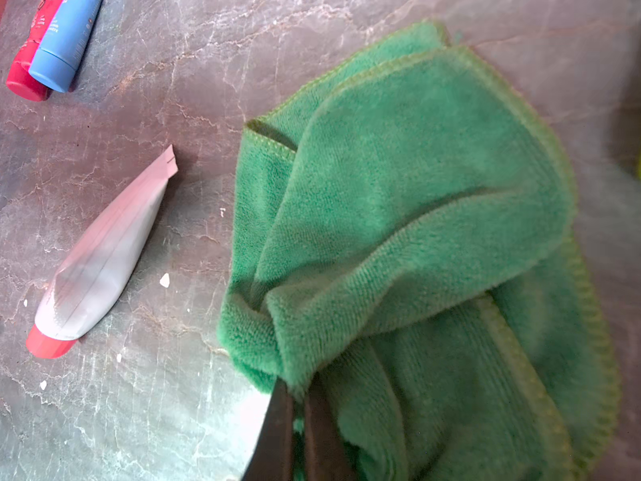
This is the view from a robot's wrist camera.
In camera coordinates, the spot at (114,168) has a depth of 20.5 centimeters.
In camera coordinates, the spot at (70,27) has a depth of 23.0 centimeters.
In camera coordinates, the spot at (436,167) has a depth of 10.3 centimeters.
In camera coordinates, the spot at (35,422) has a depth of 20.4 centimeters.
In camera coordinates, the spot at (323,273) has a depth of 11.1 centimeters.
In camera coordinates, the spot at (147,186) has a depth of 16.1 centimeters.
The spot at (102,236) appears at a camera distance of 16.1 centimeters.
The direct distance between the spot at (102,236) and the spot at (436,167) works out to 19.3 centimeters.
